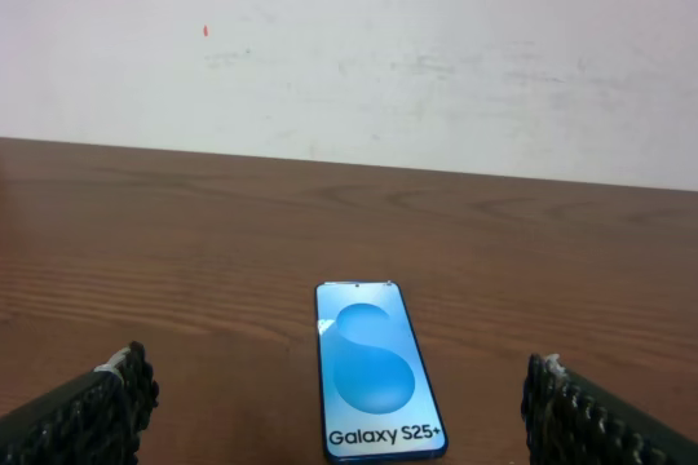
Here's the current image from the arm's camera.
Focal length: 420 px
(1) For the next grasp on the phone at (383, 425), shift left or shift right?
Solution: Right.
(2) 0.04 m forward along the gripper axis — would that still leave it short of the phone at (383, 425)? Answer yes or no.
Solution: Yes.
